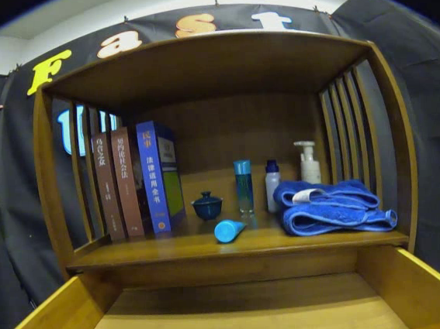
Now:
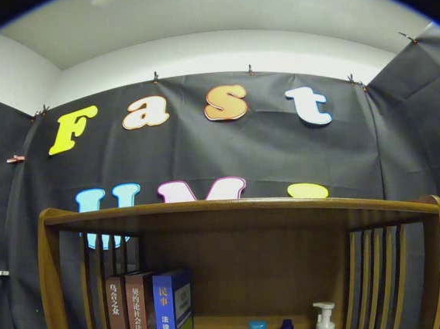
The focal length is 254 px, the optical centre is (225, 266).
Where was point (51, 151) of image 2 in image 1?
[29, 92]
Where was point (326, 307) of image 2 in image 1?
[306, 145]
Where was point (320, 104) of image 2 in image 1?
[286, 24]
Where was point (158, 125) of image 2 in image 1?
[130, 45]
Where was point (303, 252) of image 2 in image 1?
[277, 109]
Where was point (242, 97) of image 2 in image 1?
[210, 21]
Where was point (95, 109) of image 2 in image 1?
[68, 52]
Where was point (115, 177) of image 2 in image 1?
hidden
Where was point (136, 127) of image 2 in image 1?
[108, 51]
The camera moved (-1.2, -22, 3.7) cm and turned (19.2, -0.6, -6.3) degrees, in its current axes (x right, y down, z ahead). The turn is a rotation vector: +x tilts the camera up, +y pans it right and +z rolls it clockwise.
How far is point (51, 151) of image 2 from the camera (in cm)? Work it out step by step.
Same point in image 1: (29, 92)
Lens distortion: too large to triangulate
Depth by eye ≈ 103.1 cm
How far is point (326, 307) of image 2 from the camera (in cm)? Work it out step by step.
Same point in image 1: (306, 145)
Lens distortion: too large to triangulate
Depth by eye ≈ 54.4 cm
